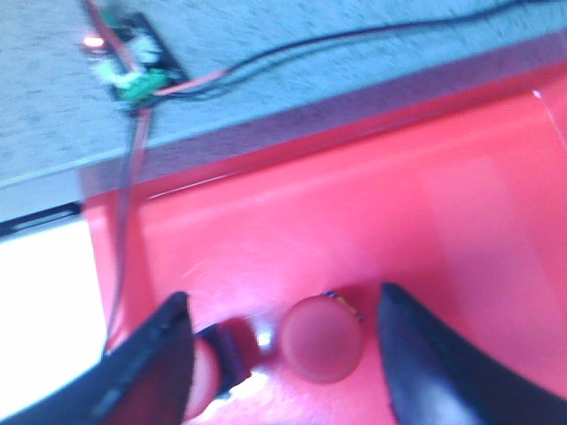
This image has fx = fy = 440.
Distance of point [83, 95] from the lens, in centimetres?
The depth is 21.2 cm.
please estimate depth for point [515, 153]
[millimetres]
Somewhere near 284 mm.
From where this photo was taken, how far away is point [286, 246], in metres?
Maybe 0.281 m.
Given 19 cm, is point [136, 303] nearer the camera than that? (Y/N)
N
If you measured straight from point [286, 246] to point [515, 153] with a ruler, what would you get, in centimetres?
Estimated: 15.9 cm.
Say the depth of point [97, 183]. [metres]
Looks like 0.228 m.
